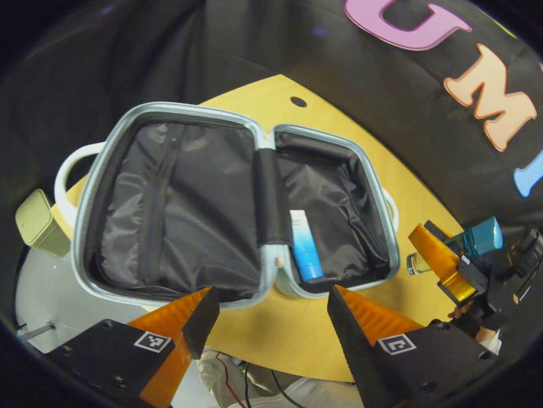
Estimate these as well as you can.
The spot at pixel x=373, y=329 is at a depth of 0.08 metres.
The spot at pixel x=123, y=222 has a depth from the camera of 0.20 metres.
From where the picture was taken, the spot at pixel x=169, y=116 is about 0.28 metres away.
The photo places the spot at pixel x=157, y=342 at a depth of 0.06 metres.
